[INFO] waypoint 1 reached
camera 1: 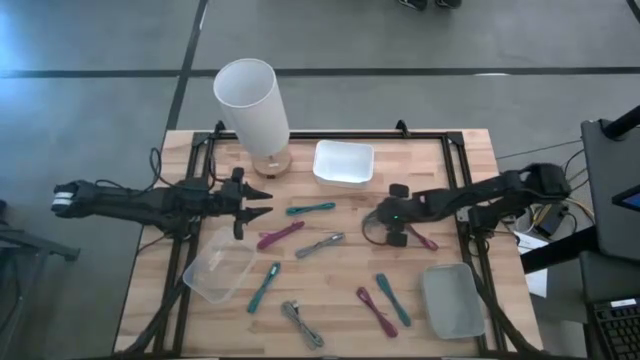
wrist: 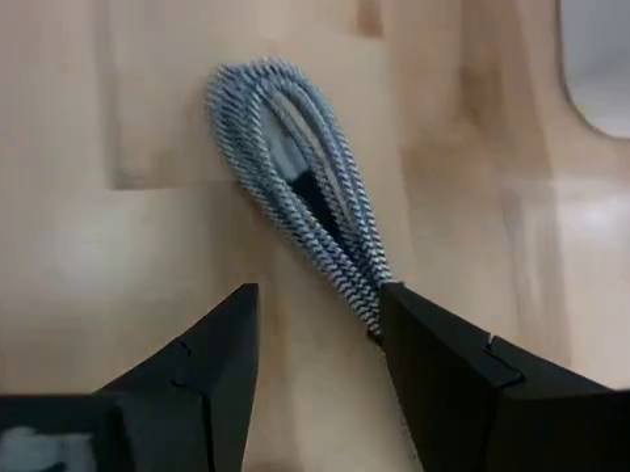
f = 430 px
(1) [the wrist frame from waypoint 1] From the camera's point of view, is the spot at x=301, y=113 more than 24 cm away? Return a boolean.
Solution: False
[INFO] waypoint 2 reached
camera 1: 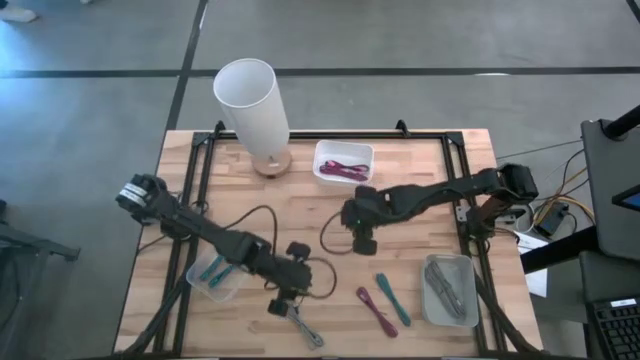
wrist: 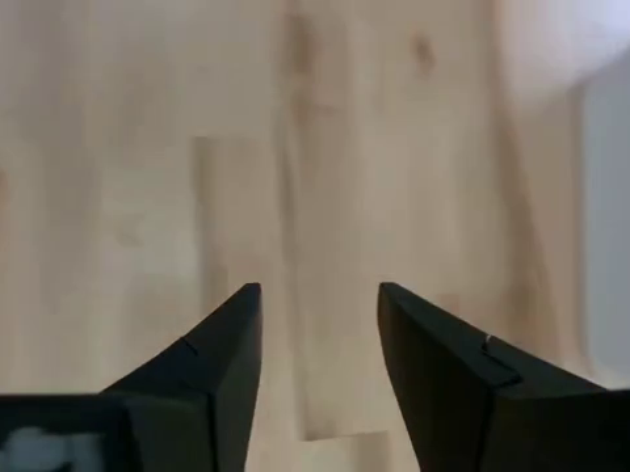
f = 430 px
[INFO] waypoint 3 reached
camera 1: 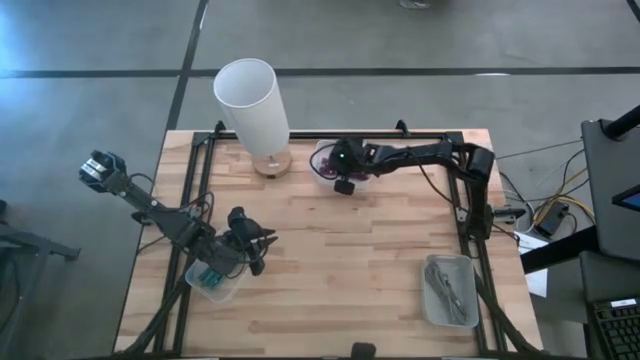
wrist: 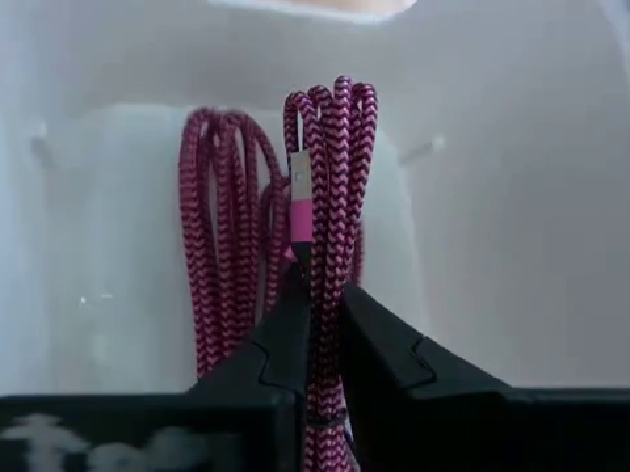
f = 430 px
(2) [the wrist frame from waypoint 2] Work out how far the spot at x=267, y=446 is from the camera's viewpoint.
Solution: 20.8 cm.
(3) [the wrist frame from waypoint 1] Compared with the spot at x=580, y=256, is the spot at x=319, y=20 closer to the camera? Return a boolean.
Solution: True
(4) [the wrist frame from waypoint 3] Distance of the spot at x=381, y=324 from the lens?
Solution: 8.5 cm.
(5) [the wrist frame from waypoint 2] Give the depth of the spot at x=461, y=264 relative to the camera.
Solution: 23.4 cm.
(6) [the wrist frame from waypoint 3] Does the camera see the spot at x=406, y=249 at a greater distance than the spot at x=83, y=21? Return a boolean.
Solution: True
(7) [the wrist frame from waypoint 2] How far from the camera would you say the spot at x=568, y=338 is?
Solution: 24.2 cm.
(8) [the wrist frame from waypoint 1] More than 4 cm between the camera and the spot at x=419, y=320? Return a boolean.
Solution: True
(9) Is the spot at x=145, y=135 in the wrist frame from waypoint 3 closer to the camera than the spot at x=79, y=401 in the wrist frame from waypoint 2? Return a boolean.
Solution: False
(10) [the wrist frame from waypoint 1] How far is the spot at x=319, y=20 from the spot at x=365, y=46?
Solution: 1.7 cm.
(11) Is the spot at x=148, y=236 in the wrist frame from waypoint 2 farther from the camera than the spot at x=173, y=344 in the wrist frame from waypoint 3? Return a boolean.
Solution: True
